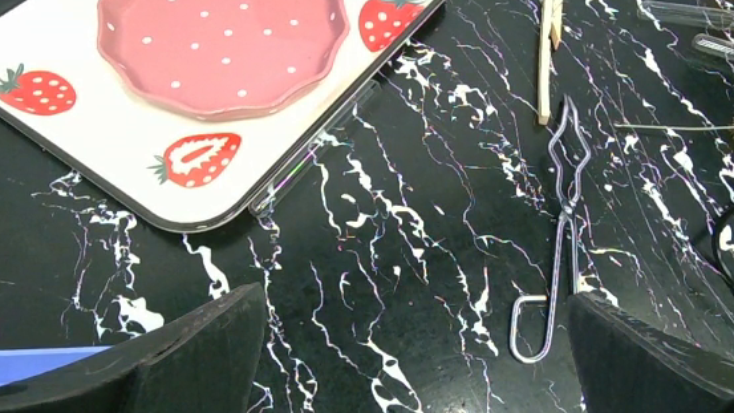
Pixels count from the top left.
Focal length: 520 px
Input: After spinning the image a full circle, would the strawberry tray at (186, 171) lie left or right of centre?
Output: left
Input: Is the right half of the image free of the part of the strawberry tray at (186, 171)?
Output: yes
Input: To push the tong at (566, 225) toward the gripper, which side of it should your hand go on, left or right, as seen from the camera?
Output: right
